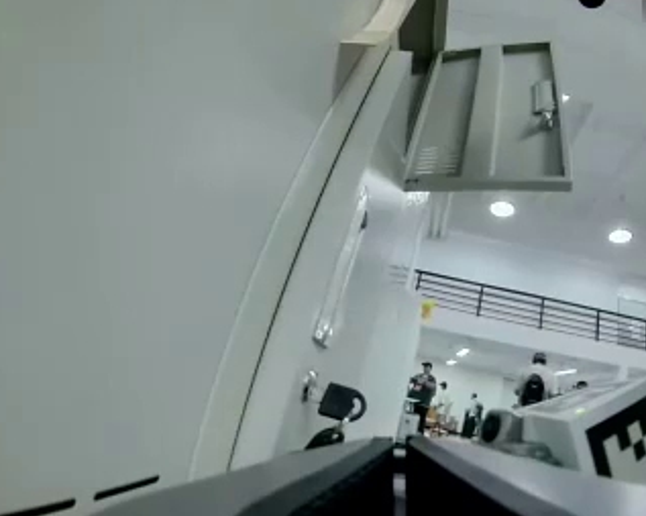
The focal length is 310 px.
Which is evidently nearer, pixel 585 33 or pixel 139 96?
pixel 139 96

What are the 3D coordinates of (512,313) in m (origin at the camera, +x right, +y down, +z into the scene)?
(3.549, 1.006, 4.978)

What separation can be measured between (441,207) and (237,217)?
568.1 centimetres

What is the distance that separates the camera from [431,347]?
5.453m

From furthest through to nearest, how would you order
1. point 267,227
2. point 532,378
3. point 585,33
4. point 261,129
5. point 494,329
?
point 494,329, point 532,378, point 585,33, point 267,227, point 261,129

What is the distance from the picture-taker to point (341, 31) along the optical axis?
0.490ft

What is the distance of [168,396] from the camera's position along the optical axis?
89mm

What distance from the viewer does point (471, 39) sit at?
1198 mm

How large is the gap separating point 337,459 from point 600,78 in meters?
2.095

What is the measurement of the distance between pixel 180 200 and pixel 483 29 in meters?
1.763

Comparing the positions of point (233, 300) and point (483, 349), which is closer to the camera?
point (233, 300)

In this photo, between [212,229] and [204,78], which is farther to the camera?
[212,229]

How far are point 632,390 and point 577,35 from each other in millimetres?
1893

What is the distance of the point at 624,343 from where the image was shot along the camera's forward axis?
3919mm

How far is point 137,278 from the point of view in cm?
7.6

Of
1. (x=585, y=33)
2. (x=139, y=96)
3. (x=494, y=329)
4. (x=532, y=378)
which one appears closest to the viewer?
(x=139, y=96)

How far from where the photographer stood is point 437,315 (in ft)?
18.094

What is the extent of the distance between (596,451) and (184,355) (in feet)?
0.497

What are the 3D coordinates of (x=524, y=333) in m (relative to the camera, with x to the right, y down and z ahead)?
(3.726, 1.380, 4.774)

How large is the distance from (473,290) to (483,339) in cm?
98.1

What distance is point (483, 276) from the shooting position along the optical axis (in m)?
5.364

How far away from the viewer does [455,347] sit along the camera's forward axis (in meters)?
5.284

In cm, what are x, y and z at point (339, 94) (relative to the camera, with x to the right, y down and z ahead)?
(0.7, -9.8, 17.7)
